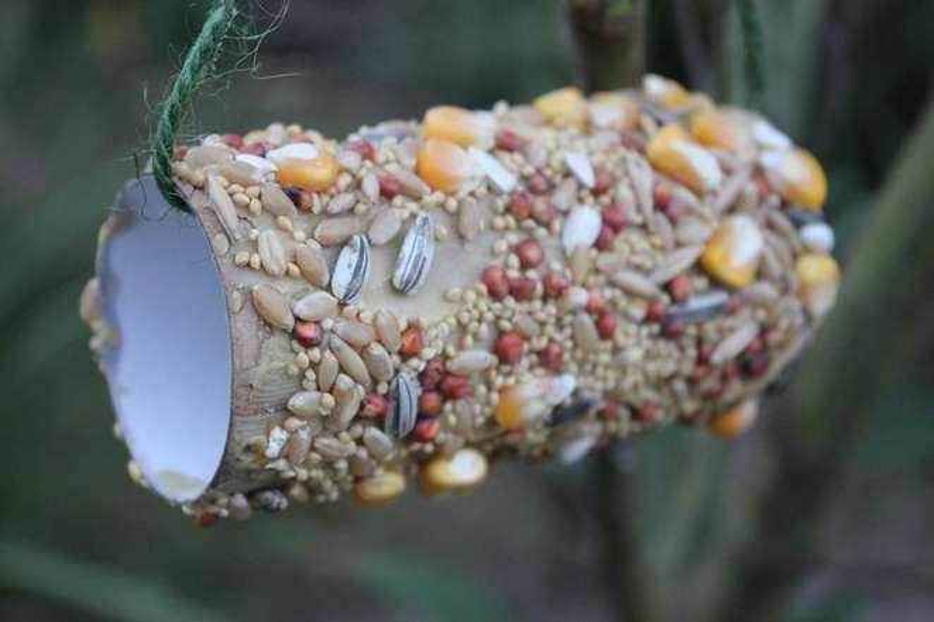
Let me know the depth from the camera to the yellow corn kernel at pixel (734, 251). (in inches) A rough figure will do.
9 inches
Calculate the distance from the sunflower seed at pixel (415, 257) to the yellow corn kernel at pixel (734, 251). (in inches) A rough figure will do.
2 inches
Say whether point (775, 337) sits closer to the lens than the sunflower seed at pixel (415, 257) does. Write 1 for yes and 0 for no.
0
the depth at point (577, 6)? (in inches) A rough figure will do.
10 inches
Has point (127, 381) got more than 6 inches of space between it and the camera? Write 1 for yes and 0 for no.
1
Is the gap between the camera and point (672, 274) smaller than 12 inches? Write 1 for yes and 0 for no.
1
